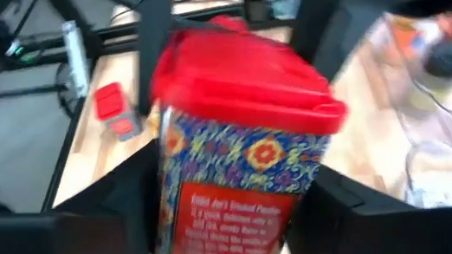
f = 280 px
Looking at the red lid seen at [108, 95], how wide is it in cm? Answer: Side to side, the width of the red lid seen at [108, 95] is about 4.5 centimetres.
